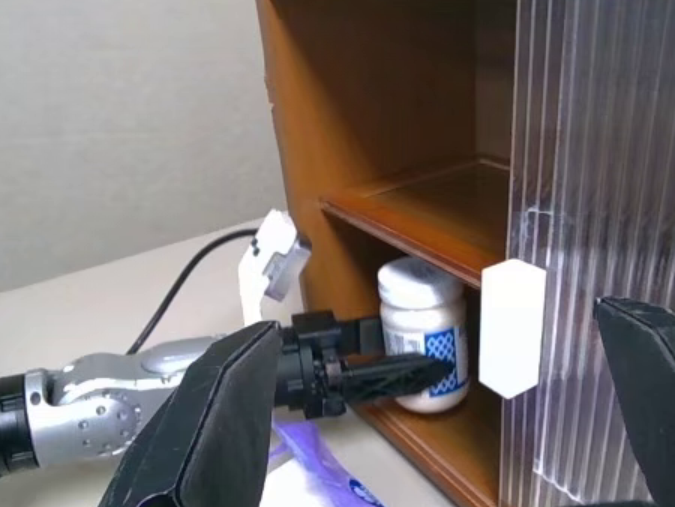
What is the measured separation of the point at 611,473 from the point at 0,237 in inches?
33.71

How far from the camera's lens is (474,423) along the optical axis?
1.201 feet

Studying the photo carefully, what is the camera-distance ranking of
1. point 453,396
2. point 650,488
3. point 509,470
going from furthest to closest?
point 453,396 > point 509,470 > point 650,488

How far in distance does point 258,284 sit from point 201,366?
0.255 meters

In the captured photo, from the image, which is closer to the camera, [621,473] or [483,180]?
[621,473]

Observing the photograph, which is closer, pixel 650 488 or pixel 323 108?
pixel 650 488

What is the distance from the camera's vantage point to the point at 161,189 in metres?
0.940

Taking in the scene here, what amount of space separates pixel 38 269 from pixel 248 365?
35.52 inches

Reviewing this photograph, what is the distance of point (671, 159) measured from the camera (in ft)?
0.612

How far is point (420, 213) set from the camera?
0.352 m

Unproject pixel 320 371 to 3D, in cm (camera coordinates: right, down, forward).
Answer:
(-1.0, 6.8, 33.7)

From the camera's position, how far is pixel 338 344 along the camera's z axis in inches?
14.07

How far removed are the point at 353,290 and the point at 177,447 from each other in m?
0.354

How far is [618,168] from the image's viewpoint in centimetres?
20.1

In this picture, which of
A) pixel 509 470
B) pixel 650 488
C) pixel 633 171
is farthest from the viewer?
pixel 509 470

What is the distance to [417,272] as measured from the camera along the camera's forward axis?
1.141ft

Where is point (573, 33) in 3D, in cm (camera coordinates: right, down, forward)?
(8.2, -7.6, 20.2)

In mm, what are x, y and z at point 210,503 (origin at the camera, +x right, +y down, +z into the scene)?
(-16, 32, 74)

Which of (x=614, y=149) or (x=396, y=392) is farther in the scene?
(x=396, y=392)

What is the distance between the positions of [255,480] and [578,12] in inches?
7.31

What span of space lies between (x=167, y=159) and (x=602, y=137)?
0.816 meters

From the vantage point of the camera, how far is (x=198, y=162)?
3.144ft

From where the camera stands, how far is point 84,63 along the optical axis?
2.728 feet
